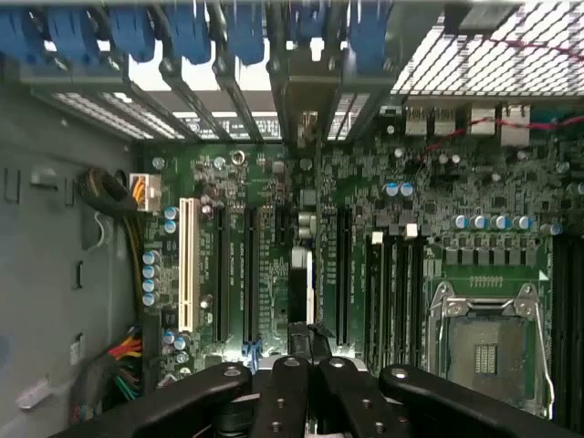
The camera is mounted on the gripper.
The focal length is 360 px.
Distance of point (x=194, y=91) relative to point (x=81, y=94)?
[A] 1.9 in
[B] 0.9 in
A
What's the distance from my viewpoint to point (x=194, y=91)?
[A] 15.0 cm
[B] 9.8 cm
A
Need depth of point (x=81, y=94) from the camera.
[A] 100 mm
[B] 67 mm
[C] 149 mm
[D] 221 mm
C
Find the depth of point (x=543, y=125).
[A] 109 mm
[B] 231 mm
B
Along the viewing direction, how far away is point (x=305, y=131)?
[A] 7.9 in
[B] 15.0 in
A
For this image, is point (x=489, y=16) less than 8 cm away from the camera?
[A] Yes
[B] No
B
